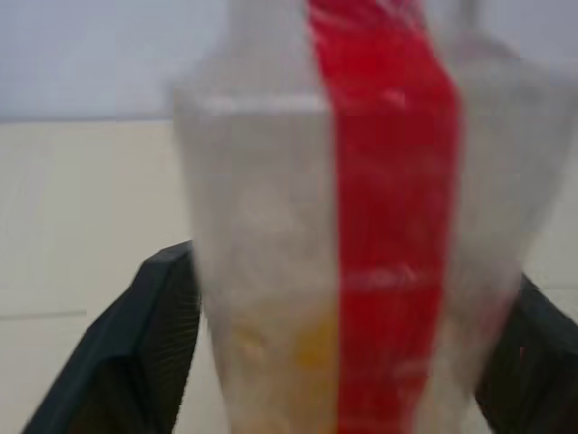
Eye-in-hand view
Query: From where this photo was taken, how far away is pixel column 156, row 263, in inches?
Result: Pixel column 156, row 263 appears at a camera distance of 2.8 in.
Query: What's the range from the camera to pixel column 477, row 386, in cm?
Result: Pixel column 477, row 386 sits 7.9 cm from the camera.
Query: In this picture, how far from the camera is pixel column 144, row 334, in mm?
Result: Measured from the camera, pixel column 144, row 334 is 61 mm away.
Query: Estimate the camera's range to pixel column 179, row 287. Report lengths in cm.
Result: The camera sees pixel column 179, row 287 at a depth of 7.3 cm.
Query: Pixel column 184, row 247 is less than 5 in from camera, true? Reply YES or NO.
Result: YES.
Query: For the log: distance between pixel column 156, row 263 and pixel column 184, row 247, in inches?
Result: The vector from pixel column 156, row 263 to pixel column 184, row 247 has a length of 0.5 in.
